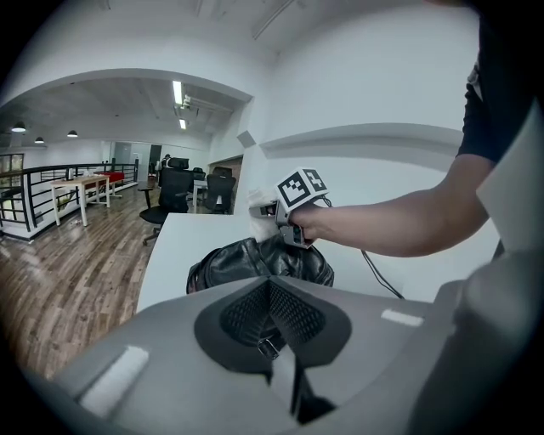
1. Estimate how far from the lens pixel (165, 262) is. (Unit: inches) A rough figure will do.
12 inches.
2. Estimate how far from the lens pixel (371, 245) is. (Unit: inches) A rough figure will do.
7 inches.
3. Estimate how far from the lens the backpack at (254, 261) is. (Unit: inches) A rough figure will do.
14 inches.
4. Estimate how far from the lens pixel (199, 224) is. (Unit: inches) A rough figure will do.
24 inches.
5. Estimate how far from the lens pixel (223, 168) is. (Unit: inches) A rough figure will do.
81 inches.
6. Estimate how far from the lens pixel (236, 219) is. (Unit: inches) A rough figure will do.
32 inches.
